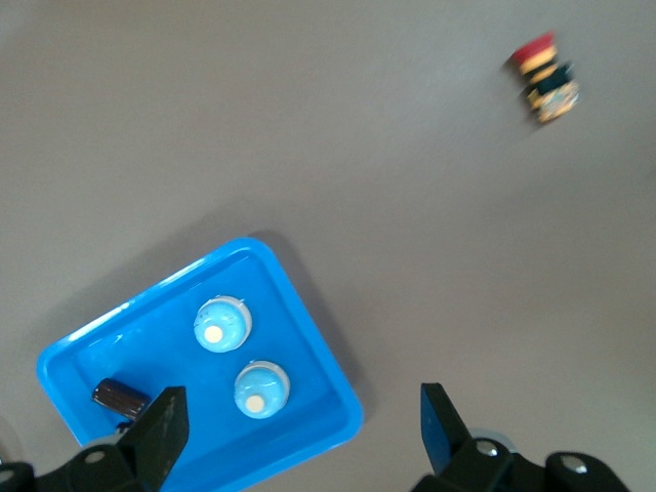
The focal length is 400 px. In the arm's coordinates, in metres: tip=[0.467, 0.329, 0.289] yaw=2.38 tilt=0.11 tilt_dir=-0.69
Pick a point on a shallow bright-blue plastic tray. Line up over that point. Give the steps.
Shallow bright-blue plastic tray: pixel (141, 343)
Going straight down, the gripper lands at: (347, 268)
Gap right in the image ≈ -0.250 m
Gap up in the image ≈ -0.093 m
Image right, in the arm's axes = (cos(yaw), sin(yaw)) = (cos(2.38), sin(2.38)) = (-0.724, 0.690)
Image up, in the arm's axes = (-sin(yaw), cos(yaw)) = (-0.690, -0.724)
Move = gap right × image right + gap up × image up = -0.250 × (-0.724, 0.690) + (-0.093) × (-0.690, -0.724) = (0.245, -0.105) m
Goal = tip + move = (0.467, 0.329) + (0.245, -0.105) = (0.712, 0.224) m
Distance to move = √(0.245² + (-0.105)²) = 0.267 m
Already lined up (within 0.02 m)? 0.267 ≥ 0.02, so no
